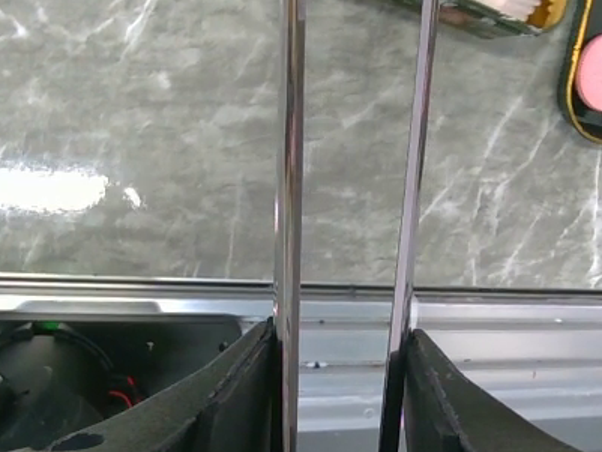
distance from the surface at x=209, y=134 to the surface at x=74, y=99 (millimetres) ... 65
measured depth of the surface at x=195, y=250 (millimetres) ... 329
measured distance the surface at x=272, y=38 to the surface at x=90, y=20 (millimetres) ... 85
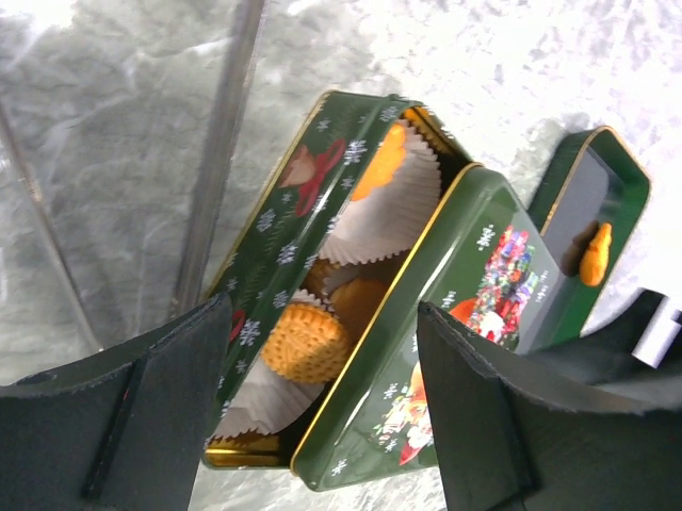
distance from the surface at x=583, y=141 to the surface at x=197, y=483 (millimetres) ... 347
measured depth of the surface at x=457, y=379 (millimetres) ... 98
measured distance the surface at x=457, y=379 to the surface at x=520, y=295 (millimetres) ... 180
